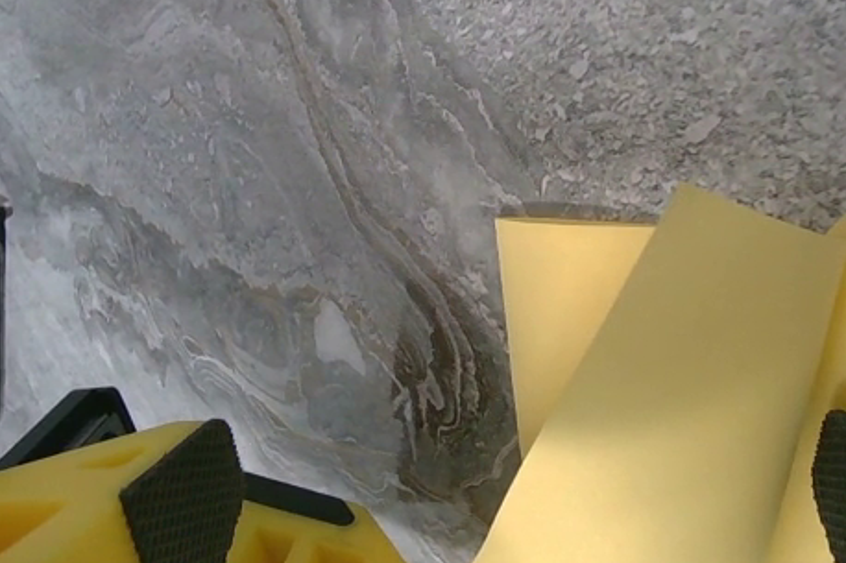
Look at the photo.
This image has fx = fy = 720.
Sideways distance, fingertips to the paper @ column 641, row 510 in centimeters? 1.7 centimeters right.
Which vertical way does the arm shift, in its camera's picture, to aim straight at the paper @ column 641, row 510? Down.
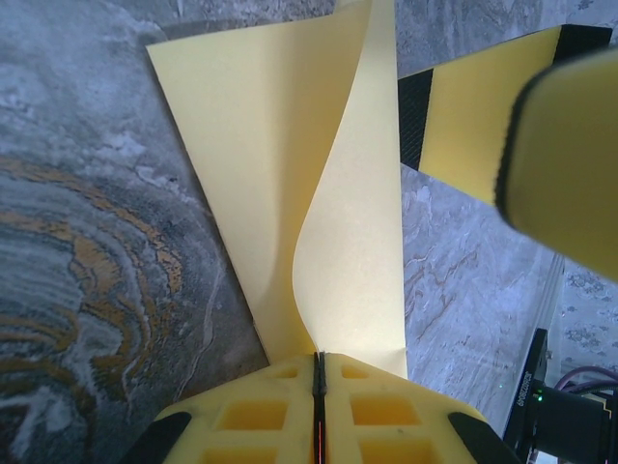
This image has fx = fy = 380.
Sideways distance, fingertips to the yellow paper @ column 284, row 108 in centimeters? 0.8 centimeters left.
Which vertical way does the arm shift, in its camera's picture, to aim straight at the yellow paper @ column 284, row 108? Up.
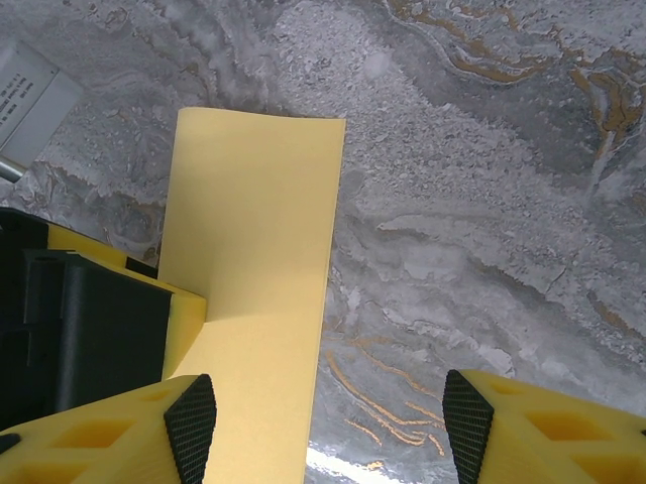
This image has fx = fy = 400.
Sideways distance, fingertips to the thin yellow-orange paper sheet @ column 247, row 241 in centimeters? 3.9 centimeters left.
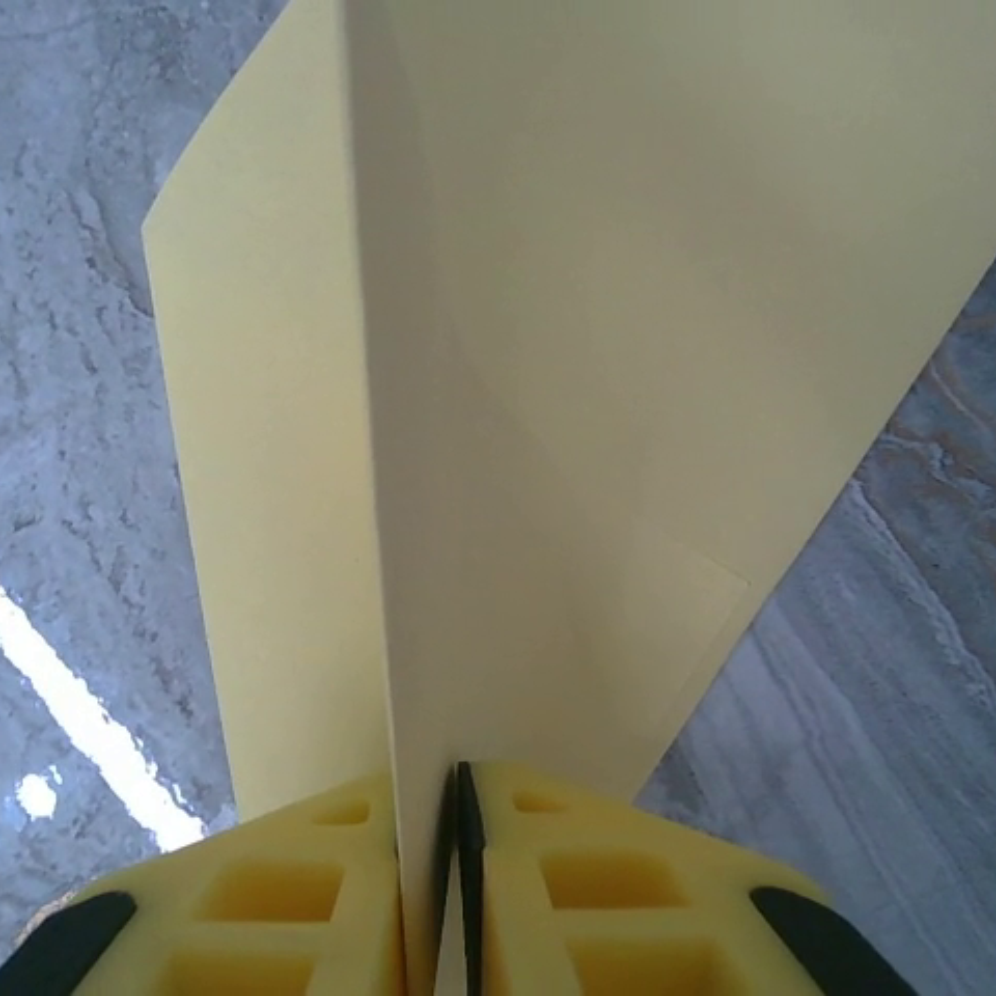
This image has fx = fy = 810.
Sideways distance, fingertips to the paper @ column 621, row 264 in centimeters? 2.2 centimeters right.
